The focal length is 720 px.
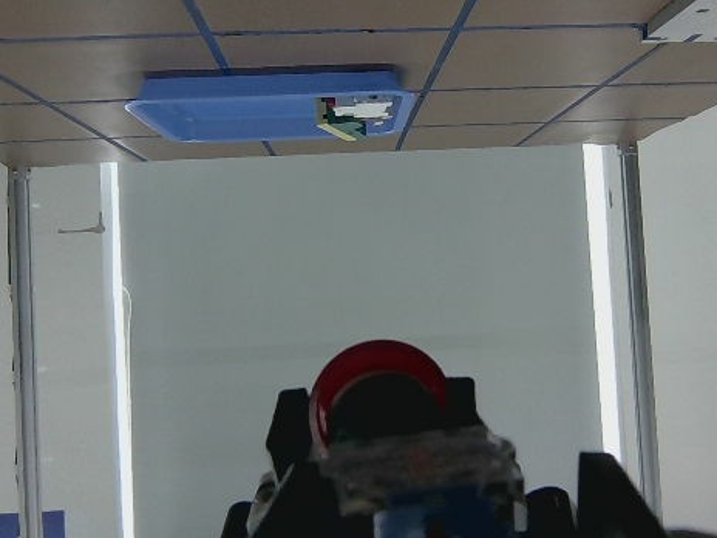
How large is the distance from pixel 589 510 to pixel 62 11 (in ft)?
1.991

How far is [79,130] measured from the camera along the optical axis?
1.088 metres

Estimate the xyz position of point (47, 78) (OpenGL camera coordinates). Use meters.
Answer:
(-0.341, 0.210, -0.799)

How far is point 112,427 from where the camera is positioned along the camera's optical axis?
2.494 m

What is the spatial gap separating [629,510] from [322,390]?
0.091 metres

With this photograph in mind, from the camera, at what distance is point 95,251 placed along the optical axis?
2.475 metres

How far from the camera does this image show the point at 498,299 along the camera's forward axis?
2.441 meters

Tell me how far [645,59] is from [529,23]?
221 mm

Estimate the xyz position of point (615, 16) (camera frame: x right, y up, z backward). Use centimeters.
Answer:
(24.8, 24.3, -66.9)

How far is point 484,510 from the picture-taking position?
16.7cm

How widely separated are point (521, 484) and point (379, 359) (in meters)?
0.050

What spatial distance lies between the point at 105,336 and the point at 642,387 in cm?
176.5

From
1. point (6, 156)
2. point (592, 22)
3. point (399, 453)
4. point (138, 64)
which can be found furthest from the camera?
point (6, 156)

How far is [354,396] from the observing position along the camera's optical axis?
18.8 centimetres

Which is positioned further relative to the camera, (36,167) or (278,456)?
(36,167)

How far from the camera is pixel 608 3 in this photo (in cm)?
63.5

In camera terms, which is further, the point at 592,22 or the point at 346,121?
the point at 346,121

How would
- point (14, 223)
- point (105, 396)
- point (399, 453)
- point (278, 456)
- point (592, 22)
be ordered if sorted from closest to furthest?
point (399, 453) → point (278, 456) → point (592, 22) → point (14, 223) → point (105, 396)

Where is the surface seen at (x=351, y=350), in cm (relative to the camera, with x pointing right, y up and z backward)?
(-0.2, -2.3, -20.4)

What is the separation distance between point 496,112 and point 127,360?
180.1cm

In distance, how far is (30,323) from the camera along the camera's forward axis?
1373 millimetres

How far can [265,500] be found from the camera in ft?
0.690

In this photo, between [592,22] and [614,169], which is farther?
[614,169]
